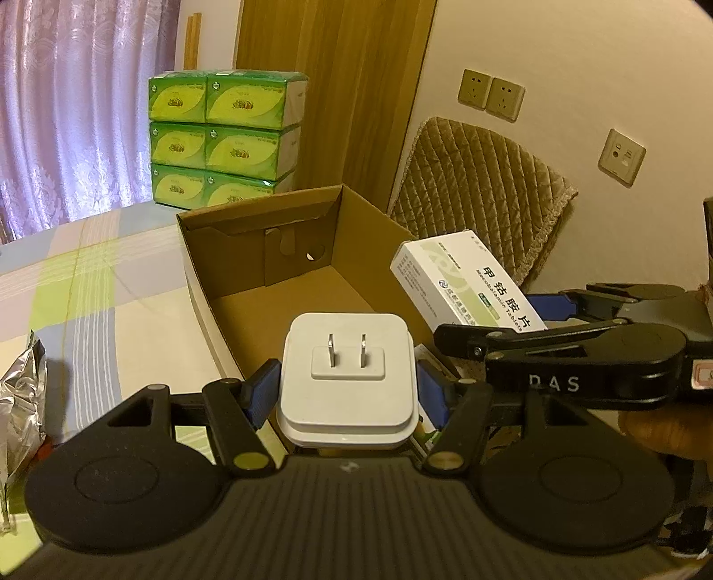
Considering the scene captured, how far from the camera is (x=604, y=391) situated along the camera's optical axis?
0.283ft

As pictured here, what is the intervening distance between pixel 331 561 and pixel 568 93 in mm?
760

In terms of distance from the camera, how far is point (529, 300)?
0.691 feet

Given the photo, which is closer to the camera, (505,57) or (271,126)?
(271,126)

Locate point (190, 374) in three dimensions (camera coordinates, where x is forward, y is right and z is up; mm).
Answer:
(311, -165, -92)

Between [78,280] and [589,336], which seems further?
[78,280]

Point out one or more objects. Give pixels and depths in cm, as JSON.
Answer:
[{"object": "cardboard box", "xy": [268, 214], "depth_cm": 36.3}]

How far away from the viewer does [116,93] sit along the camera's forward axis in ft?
2.934

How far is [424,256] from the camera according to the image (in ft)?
0.671

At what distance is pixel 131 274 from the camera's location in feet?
1.312

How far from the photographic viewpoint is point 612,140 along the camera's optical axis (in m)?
0.443

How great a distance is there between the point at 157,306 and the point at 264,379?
0.328m

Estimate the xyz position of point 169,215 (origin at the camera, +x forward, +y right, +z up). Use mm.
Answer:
(527, -324, 126)

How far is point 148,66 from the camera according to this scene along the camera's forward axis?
0.900 m

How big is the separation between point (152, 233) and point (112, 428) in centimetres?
51.5

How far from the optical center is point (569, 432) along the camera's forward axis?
0.060 meters

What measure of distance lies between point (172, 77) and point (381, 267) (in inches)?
17.65
